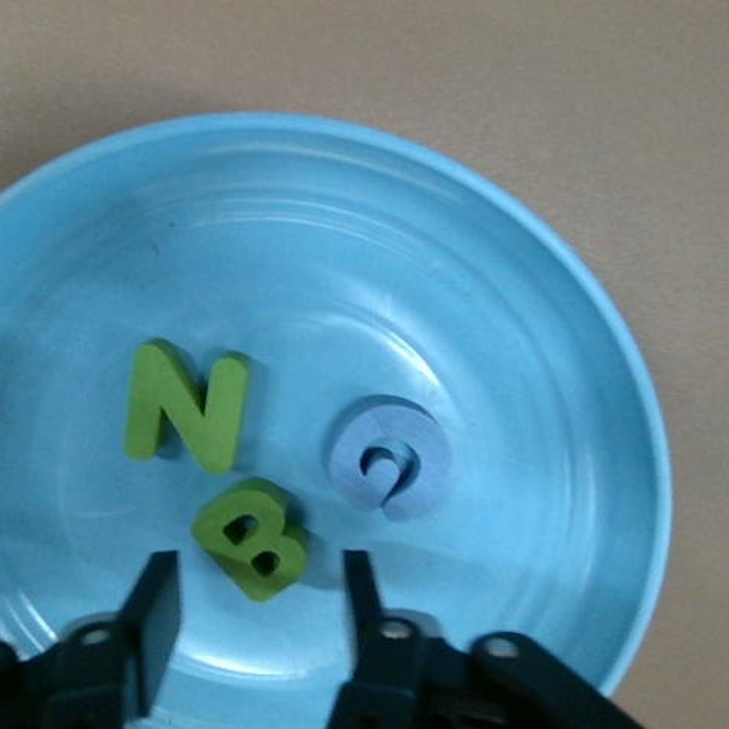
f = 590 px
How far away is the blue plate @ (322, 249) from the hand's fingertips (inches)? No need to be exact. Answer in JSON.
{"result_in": 4}
